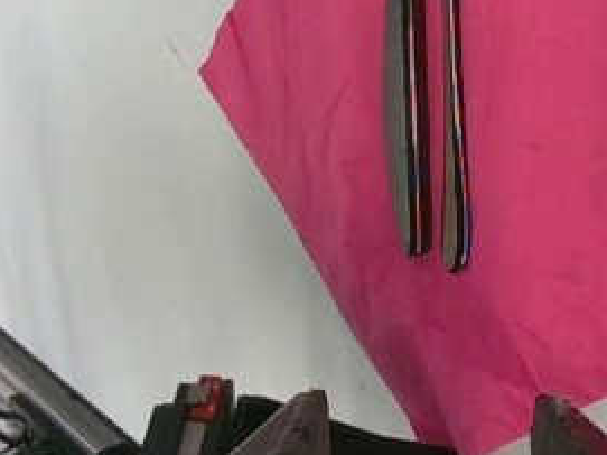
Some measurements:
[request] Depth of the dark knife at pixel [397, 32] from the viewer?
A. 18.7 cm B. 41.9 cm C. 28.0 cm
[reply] C. 28.0 cm
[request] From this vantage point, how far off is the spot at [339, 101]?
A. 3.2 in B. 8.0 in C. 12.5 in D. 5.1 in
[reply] C. 12.5 in
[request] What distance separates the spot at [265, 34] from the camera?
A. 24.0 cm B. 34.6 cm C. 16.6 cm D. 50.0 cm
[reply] B. 34.6 cm
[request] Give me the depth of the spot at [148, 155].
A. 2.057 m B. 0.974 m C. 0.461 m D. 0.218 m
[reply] C. 0.461 m
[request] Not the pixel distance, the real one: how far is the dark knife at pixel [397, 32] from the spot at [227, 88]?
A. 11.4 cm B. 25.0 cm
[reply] A. 11.4 cm
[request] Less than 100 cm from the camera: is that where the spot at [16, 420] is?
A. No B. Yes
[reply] B. Yes
